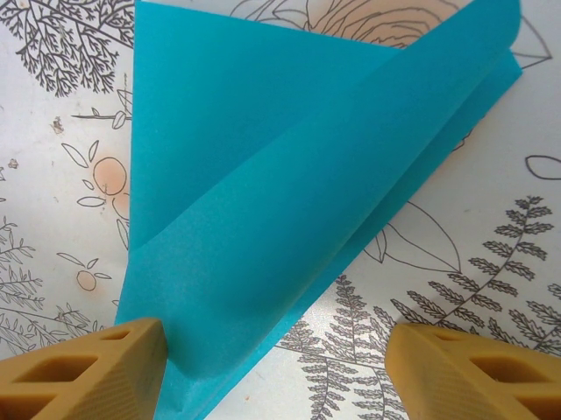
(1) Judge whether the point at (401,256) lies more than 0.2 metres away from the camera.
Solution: no
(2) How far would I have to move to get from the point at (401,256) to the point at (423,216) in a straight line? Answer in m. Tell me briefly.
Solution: Roughly 0.011 metres in a straight line.
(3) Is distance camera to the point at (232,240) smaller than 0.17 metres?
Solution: yes
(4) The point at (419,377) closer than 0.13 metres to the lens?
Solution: yes
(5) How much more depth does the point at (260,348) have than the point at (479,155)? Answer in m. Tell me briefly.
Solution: Something like 0.032 metres.
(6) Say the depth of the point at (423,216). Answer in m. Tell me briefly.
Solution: Looks like 0.078 metres.
